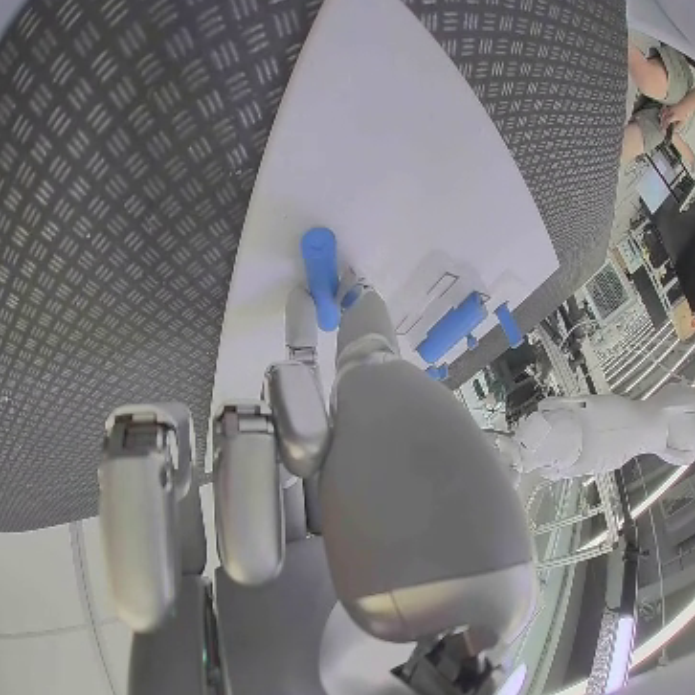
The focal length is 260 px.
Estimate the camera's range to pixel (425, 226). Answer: 13.4 cm.
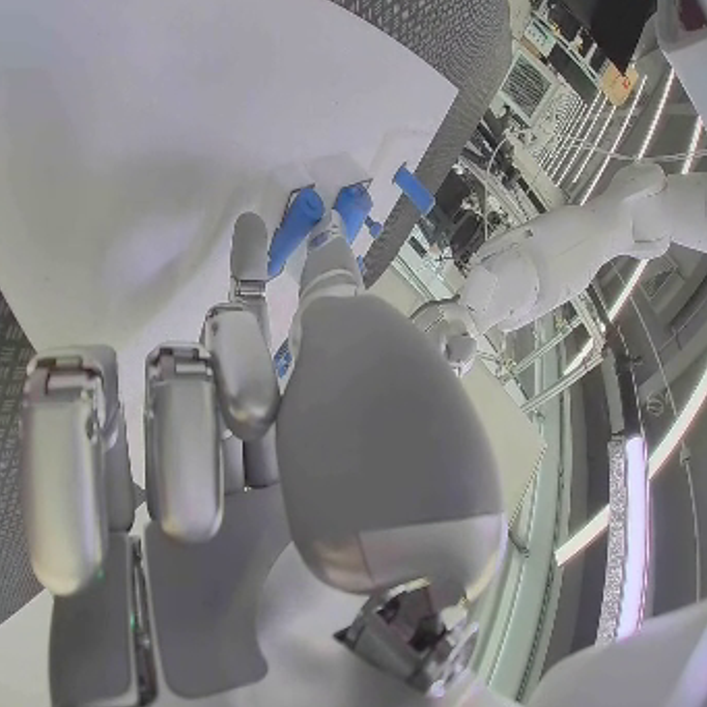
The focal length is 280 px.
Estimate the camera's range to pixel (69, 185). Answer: 4.1 cm.
